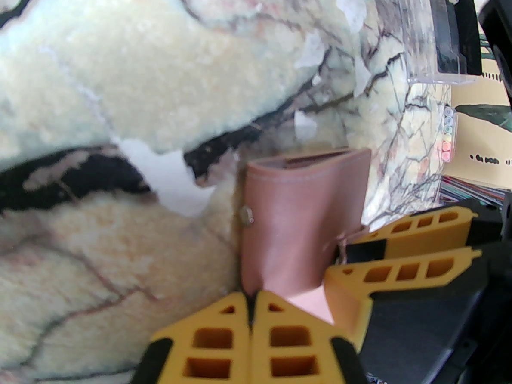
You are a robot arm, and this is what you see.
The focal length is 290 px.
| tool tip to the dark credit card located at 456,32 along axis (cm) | 14.7 |
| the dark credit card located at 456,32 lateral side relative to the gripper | right |
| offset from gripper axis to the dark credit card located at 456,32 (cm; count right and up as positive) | (19.8, 10.3) |
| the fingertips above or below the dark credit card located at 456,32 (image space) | below |
